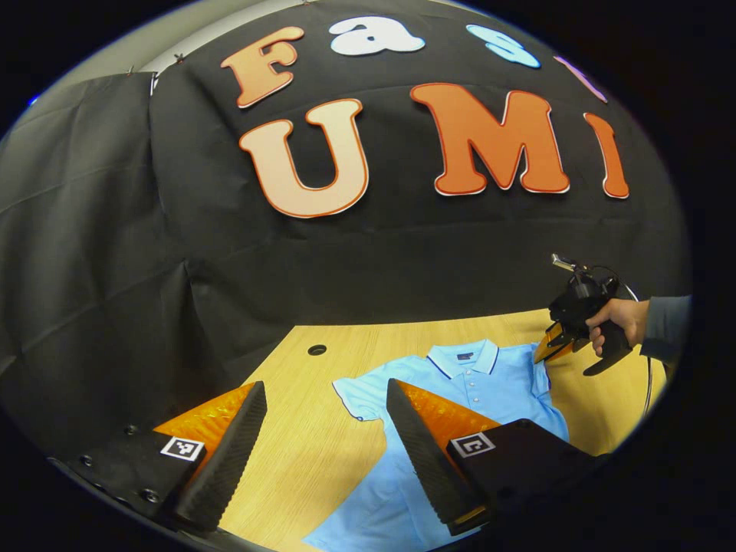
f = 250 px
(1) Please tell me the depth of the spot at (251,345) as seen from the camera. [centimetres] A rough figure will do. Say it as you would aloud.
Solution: Seventy-five centimetres
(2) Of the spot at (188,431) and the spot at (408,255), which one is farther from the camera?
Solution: The spot at (408,255)
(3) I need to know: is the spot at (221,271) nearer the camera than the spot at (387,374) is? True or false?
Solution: False
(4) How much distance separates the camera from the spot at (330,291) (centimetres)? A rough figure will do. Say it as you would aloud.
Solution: Seventy-four centimetres
